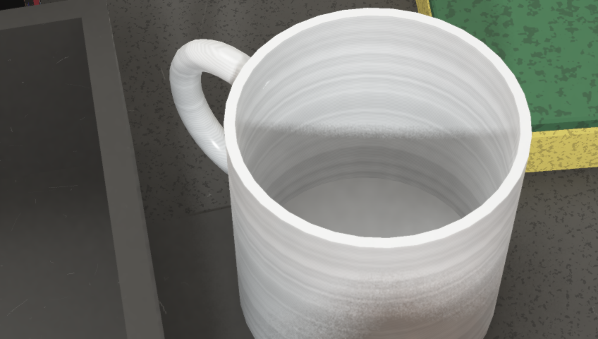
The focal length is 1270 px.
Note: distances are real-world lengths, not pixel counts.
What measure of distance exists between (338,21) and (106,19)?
7.2 centimetres

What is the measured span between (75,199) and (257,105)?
93 mm

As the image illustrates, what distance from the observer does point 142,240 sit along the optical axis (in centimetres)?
33.7

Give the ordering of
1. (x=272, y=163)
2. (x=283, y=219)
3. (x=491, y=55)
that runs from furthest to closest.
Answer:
(x=272, y=163)
(x=491, y=55)
(x=283, y=219)

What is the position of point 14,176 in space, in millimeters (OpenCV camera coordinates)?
(-98, 2, 439)

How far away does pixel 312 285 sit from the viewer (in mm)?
345

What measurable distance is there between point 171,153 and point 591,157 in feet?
0.479

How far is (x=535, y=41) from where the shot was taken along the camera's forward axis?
439 millimetres

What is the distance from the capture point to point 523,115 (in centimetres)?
34.8

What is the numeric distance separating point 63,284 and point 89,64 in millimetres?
80

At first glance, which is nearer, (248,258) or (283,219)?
(283,219)

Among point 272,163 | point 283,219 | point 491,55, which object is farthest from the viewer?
point 272,163

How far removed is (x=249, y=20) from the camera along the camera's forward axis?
0.487 m

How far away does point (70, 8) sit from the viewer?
38.8 centimetres

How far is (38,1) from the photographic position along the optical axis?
0.481m

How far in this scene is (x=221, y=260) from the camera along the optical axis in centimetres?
42.0

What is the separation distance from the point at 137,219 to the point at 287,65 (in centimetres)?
6.8

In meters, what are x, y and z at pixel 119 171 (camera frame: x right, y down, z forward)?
(-0.050, 0.001, 0.350)

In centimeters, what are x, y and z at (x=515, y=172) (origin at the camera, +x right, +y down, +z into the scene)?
(5.7, 0.1, 33.6)

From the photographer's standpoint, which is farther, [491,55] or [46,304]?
[46,304]

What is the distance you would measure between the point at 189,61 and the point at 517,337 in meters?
0.135

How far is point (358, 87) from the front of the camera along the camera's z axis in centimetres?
39.6

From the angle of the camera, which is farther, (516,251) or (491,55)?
(516,251)
